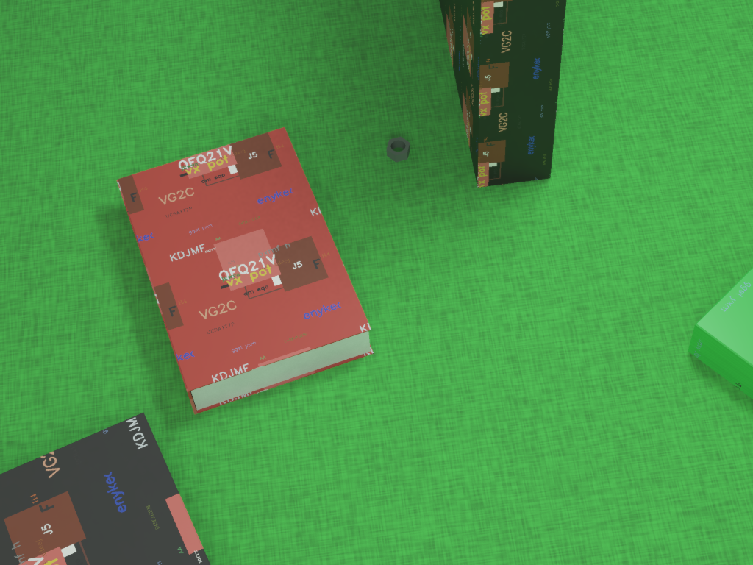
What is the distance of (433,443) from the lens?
3.081 ft

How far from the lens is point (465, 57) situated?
40.00 inches

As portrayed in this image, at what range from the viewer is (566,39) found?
1128 mm

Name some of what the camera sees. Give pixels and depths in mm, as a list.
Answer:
- book [243,270]: 982 mm

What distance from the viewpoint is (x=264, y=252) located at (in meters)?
0.99

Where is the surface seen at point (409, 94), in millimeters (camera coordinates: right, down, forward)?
(25, -146, 1104)

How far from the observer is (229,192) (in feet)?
3.35

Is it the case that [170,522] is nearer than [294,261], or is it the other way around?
[170,522]

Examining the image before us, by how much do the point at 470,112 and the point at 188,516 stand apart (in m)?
0.36

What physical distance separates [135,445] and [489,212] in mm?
310

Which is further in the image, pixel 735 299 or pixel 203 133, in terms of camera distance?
pixel 203 133

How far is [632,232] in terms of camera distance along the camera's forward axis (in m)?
1.02

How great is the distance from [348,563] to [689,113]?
1.437ft

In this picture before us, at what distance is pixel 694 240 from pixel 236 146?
338 mm

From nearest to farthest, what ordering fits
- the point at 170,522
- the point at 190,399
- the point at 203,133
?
1. the point at 170,522
2. the point at 190,399
3. the point at 203,133

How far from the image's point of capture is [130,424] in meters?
0.92

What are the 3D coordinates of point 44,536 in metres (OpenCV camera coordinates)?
(-0.205, 0.157, 0.880)

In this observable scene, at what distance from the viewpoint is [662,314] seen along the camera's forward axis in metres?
0.98
